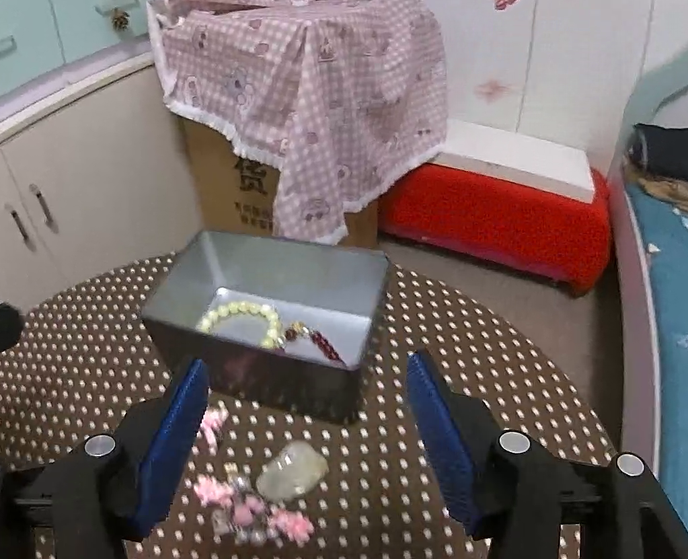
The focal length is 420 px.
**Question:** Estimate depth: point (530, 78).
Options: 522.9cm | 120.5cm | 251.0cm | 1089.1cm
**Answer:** 120.5cm

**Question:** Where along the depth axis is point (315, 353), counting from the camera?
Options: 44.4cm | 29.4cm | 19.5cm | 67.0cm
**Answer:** 29.4cm

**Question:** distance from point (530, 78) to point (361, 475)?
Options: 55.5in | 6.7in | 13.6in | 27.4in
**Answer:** 55.5in

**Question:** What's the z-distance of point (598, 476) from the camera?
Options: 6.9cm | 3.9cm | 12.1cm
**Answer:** 6.9cm

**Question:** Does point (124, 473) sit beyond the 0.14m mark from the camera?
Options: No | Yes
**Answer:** No

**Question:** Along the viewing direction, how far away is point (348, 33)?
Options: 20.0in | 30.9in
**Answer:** 30.9in

